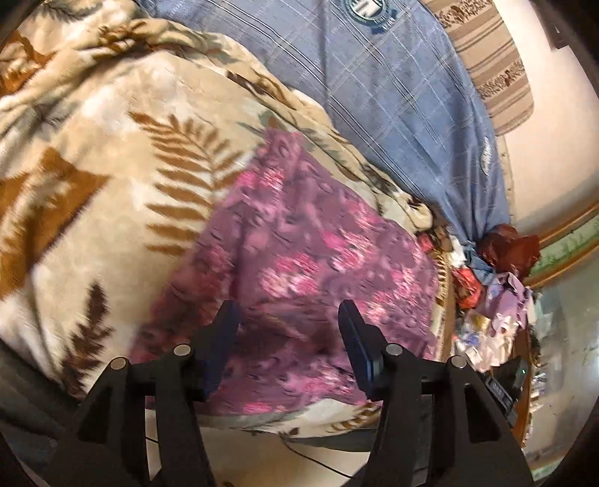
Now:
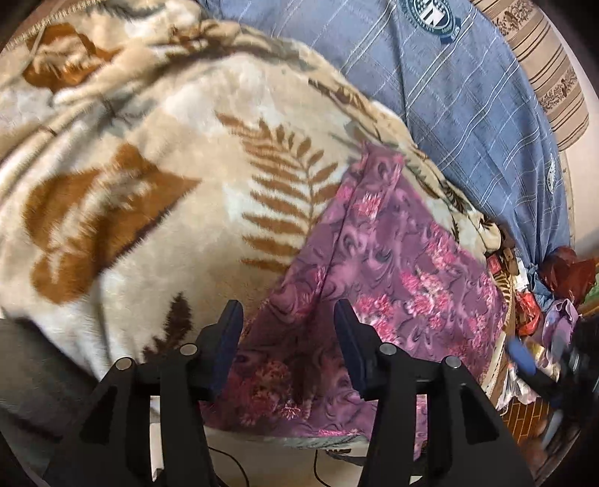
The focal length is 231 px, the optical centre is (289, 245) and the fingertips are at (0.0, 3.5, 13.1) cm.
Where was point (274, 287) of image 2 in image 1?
[174, 269]
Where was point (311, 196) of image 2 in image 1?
[213, 183]
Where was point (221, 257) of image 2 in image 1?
[128, 245]
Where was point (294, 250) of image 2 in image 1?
[194, 234]
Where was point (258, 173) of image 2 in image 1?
[164, 166]
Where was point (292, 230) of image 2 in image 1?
[193, 216]
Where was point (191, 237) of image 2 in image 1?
[103, 229]
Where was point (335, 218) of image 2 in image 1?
[234, 201]
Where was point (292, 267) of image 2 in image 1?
[192, 249]
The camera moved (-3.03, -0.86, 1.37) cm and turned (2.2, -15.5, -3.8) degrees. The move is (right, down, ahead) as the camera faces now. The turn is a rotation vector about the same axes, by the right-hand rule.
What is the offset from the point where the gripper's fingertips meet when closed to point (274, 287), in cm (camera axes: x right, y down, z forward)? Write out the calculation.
In image 1: (174, 269)
Lens distortion: too large to triangulate
Depth by eye ≈ 16.3 cm
Right of the camera = (x - centre x) · depth / focal length = (274 - 289) · 16.3 / 231 = -1.1 cm
Down from the camera = (y - centre y) · depth / focal length = (287 - 245) · 16.3 / 231 = 3.0 cm
From the fingertips = (right, down, depth) - fingertips = (-1.1, 3.0, 16.3) - (0.0, 3.5, 13.1) = (-1.1, -0.5, 3.2) cm
Between the fingers? no
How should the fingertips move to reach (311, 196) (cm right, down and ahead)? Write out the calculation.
In image 1: (213, 183)
Lens distortion: too large to triangulate
Depth by eye ≈ 20.7 cm
Right of the camera = (x - centre x) · depth / focal length = (311 - 289) · 20.7 / 231 = 2.0 cm
Down from the camera = (y - centre y) · depth / focal length = (196 - 245) · 20.7 / 231 = -4.4 cm
From the fingertips = (right, down, depth) - fingertips = (2.0, -4.4, 20.7) - (0.0, 3.5, 13.1) = (2.0, -7.9, 7.6) cm
Between the fingers? no
